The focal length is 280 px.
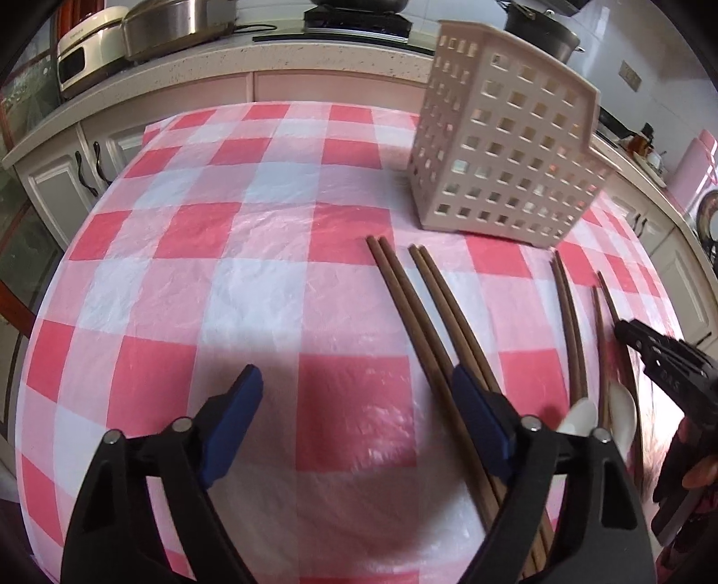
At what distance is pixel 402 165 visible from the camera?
9.60 inches

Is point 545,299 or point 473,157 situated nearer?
point 473,157

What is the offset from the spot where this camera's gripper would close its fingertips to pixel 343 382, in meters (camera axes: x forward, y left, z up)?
(-0.001, 0.007, -0.007)

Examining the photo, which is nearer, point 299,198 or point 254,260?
point 254,260

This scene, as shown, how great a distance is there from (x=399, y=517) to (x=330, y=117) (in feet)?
1.261

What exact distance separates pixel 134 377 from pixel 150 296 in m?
0.053

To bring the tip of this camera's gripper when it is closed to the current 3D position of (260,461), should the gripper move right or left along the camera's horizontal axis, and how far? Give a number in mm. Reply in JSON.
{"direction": "left", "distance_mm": 44}

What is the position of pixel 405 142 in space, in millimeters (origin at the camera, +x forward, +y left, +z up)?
(277, -54, 173)

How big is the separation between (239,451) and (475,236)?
0.697ft

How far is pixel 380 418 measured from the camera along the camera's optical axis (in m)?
0.123

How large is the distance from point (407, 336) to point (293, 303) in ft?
0.214

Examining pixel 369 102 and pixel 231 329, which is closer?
pixel 231 329

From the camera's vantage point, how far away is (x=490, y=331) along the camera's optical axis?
0.156m

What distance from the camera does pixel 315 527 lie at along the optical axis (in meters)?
0.090

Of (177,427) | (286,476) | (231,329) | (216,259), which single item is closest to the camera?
(177,427)

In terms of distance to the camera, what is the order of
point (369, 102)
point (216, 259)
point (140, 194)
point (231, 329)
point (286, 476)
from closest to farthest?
point (286, 476) → point (231, 329) → point (216, 259) → point (140, 194) → point (369, 102)

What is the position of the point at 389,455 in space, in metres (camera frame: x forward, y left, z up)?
(0.113, -0.015, -0.074)

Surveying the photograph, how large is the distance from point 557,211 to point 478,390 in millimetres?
172

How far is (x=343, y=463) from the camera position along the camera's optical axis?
0.357 feet

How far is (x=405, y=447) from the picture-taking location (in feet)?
0.380

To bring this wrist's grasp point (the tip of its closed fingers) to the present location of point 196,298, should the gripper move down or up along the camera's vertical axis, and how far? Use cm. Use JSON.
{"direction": "up", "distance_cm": 3.3}

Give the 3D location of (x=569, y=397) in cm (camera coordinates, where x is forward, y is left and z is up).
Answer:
(13.6, -14.2, -6.8)

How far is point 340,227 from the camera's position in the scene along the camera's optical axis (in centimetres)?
18.5

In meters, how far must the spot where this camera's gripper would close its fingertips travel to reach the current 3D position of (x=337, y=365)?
0.010

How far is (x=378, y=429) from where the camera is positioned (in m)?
0.120

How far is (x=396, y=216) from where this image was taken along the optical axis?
200 mm

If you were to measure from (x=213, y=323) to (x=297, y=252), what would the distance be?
0.068 m
